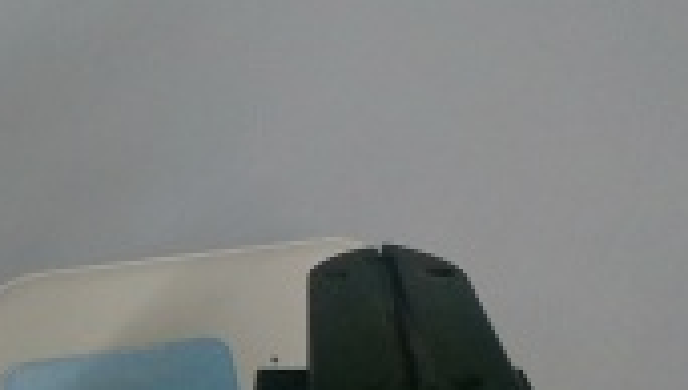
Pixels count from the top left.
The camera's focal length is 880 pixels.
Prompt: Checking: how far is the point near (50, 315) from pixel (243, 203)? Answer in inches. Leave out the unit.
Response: 2.3

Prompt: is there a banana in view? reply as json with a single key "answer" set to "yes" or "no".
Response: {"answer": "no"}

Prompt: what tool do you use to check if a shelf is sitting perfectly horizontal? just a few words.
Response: a spirit level

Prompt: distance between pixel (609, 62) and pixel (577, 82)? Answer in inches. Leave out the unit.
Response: 0.5

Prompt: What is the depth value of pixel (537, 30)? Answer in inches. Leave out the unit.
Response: 8.6

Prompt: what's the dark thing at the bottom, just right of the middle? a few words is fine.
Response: the gripper's closed fingers

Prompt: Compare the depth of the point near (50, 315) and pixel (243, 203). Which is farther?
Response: pixel (243, 203)

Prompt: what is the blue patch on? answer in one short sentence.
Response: the blue patch is on a cream-coloured thing with a rounded corner.

